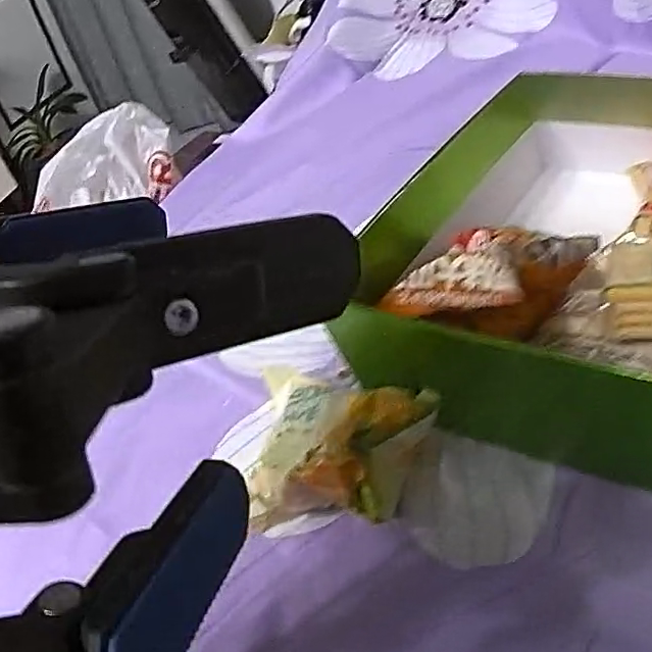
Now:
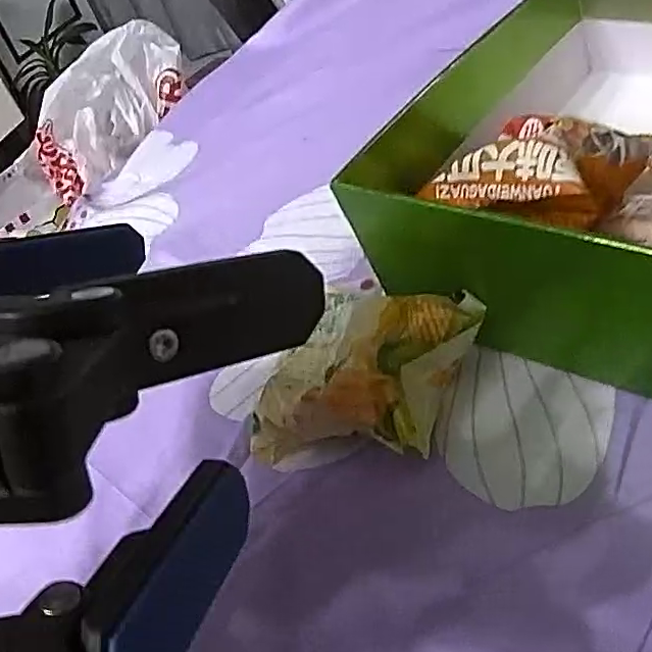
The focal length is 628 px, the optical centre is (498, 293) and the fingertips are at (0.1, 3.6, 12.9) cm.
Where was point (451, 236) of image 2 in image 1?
[408, 341]
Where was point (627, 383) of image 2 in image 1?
[562, 460]
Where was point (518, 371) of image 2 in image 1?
[471, 452]
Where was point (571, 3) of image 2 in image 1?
[524, 110]
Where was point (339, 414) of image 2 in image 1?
[318, 491]
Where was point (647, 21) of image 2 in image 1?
[594, 122]
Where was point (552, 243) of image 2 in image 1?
[492, 351]
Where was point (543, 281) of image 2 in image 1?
[486, 379]
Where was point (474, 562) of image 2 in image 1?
[433, 614]
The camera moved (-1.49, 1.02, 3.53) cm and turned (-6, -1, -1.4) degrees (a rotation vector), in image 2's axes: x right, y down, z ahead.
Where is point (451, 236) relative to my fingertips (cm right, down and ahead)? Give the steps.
In image 1: (408, 341)
Lens distortion: small
Without the rotation = (408, 341) rotated by (6, 1, 1.4) degrees = (419, 273)
Disparity in y = 273 - 236 = 37 px
Pixels from centre = 273 - 293 = -20 px
Depth = (focal length * move down - pixels from centre * move ahead) / disparity = (628 * 1.02 - (-20) * 3.53) / 37 = (640.56 - (-70.6)) / 37 = 711.16 / 37 = 19.2 cm
Right of the camera = (x - centre x) * depth / focal length = (451 - 498) * 19.2 / 628 = -1.4 cm
Down from the camera = (y - centre y) * depth / focal length = (236 - 293) * 19.2 / 628 = -1.7 cm
Offset = (right, down, depth) - fingertips = (-1.4, -1.7, 19.2) - (0.1, 3.6, 12.9) = (-1.5, -5.3, 6.3) cm
Would closing now pinch that exact spot? no
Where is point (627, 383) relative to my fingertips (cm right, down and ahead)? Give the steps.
In image 1: (562, 460)
Lens distortion: small
Without the rotation = (562, 460) rotated by (6, 1, 1.4) degrees = (568, 393)
Disparity in x = 568 - 627 = -59 px
Pixels from centre = 568 - 498 = 70 px
Depth = (focal length * move right - pixels from centre * move ahead) / disparity = (628 * (-1.49) - 70 * 3.53) / (-59) = (-935.72 - 247.1) / (-59) = -1182.82 / (-59) = 20.0 cm
Right of the camera = (x - centre x) * depth / focal length = (627 - 498) * 20.0 / 628 = 4.1 cm
Down from the camera = (y - centre y) * depth / focal length = (383 - 293) * 20.0 / 628 = 2.9 cm
Offset = (right, down, depth) - fingertips = (4.1, 2.9, 20.0) - (0.1, 3.6, 12.9) = (4.0, -0.7, 7.1) cm
Would closing now pinch that exact spot? no
